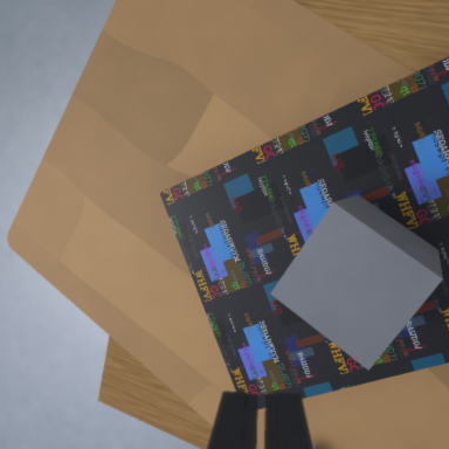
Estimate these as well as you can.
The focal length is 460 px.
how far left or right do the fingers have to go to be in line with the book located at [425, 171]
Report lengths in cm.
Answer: My estimate is 8.2 centimetres right.
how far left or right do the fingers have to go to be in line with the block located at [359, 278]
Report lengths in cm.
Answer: My estimate is 3.8 centimetres right.
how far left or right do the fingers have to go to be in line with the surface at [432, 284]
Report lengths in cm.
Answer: My estimate is 6.4 centimetres right.
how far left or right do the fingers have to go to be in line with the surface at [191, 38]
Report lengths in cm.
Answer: My estimate is 4.9 centimetres left.
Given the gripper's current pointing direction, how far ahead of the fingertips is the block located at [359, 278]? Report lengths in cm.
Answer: About 9.8 centimetres, forward only.
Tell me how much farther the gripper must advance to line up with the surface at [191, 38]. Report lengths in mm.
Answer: About 248 millimetres along the axis.
